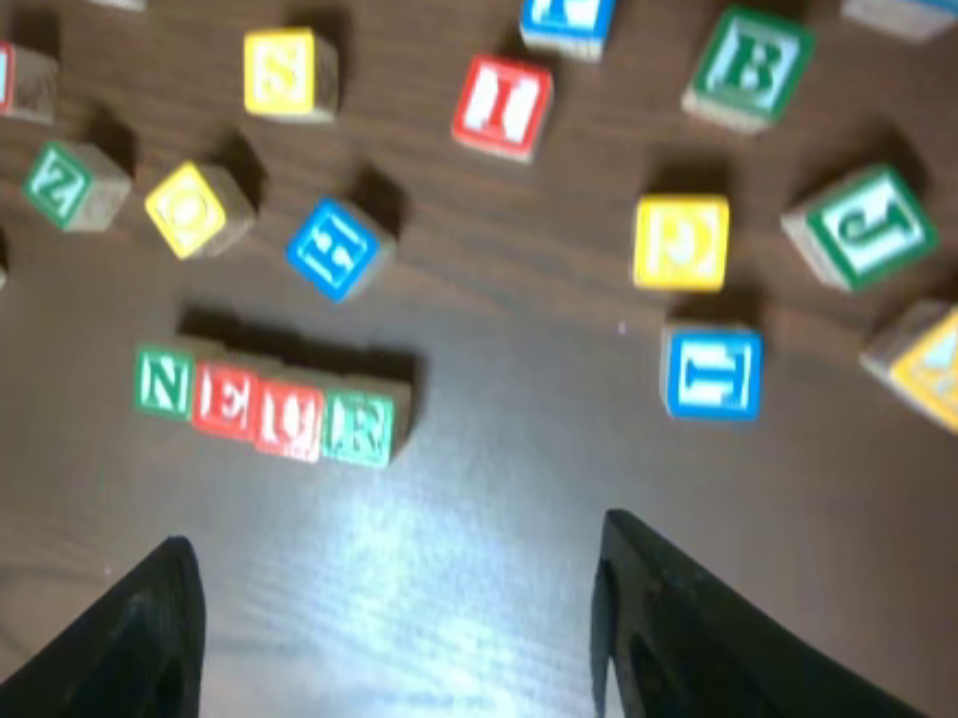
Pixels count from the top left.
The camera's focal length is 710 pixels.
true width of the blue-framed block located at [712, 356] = 3 centimetres
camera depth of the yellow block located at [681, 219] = 25 centimetres
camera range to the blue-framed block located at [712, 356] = 25 centimetres
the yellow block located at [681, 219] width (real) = 3 centimetres
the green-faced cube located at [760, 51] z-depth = 23 centimetres
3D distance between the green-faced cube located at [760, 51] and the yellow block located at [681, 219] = 6 centimetres
